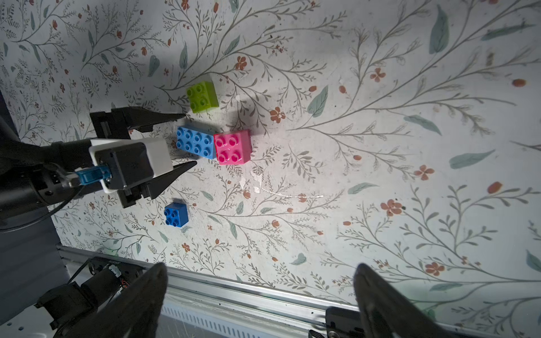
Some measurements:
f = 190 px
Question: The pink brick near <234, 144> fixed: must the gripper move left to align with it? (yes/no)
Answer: yes

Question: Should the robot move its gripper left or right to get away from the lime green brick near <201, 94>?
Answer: right

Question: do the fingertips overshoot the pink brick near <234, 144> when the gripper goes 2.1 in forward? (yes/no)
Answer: no

